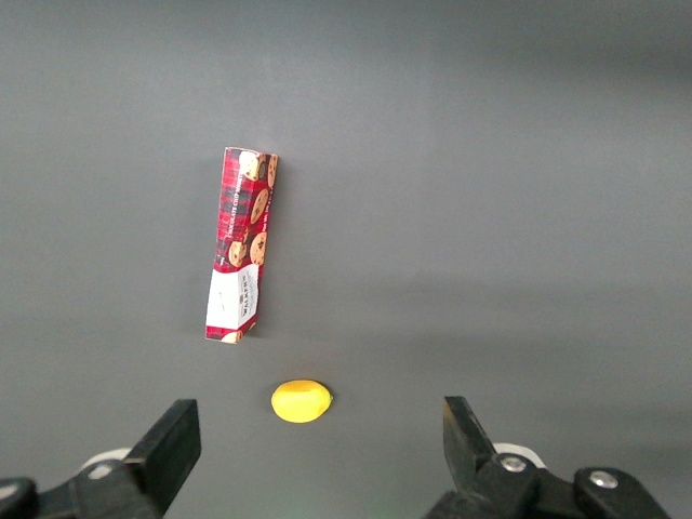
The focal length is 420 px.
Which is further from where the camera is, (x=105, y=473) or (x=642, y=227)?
(x=642, y=227)

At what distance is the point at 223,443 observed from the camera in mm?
625

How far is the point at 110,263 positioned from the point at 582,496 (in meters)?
0.604

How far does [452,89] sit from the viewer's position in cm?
52.3

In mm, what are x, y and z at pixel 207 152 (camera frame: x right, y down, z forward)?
(-182, -144, 535)

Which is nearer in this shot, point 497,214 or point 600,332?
point 497,214

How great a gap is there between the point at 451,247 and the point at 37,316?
578mm

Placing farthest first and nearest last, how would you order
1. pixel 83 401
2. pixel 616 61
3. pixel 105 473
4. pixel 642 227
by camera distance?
pixel 83 401, pixel 642 227, pixel 616 61, pixel 105 473

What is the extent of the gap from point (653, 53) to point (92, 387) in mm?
871

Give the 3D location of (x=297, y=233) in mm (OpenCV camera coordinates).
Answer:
(-68, -43, 562)

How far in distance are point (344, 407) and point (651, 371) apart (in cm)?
45.3

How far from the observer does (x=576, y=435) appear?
0.631 meters

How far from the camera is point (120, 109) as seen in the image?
52.3cm

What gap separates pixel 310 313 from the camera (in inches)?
23.03

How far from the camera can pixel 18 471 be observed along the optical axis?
64.8cm

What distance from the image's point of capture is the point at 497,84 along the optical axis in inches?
20.59

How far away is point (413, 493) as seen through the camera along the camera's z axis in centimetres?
65.2

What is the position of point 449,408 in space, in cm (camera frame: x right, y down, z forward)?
(3.1, 4.5, 13.1)

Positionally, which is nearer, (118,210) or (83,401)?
(118,210)

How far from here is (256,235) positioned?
0.527m

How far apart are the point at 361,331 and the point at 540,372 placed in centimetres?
26.9

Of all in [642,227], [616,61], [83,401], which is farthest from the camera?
[83,401]

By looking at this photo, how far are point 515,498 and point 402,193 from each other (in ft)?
1.607
